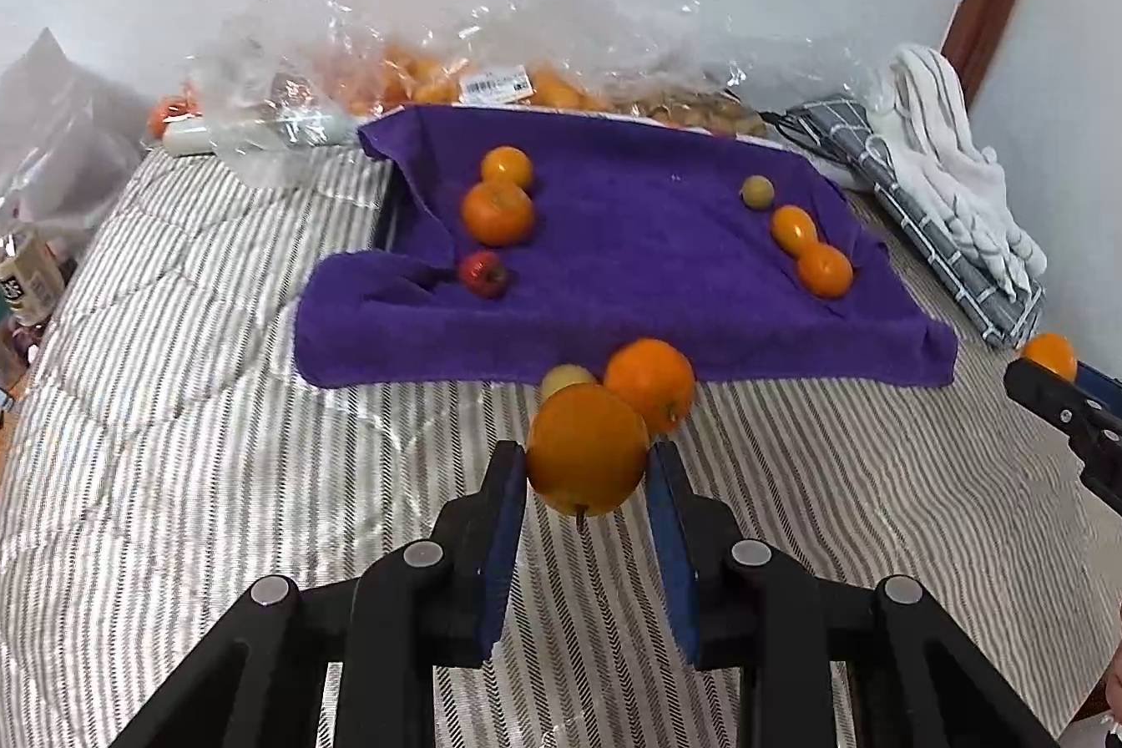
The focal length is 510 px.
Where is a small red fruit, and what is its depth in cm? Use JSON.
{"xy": [482, 275], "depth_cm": 25.0}
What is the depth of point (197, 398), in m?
0.191
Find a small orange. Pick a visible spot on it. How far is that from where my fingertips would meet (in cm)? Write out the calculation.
Where the fingertips would meet: at (583, 459), depth ≈ 13.1 cm
Small orange: at (507, 166), depth ≈ 30.7 cm
Ahead = object depth − fingertip depth = 30.7 − 13.1 = 17.6 cm
Right of the fingertips ≈ -4.7 cm
Down from the fingertips ≈ -13.4 cm
Distance = √(ahead² + right² + down²) = √(17.6² + (-4.7)² + (-13.4)²) = 22.6 cm
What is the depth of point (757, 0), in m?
0.459
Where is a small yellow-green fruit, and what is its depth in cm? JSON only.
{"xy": [756, 191], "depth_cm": 36.6}
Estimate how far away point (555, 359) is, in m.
0.227
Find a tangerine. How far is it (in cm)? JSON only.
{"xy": [794, 229], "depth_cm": 33.3}
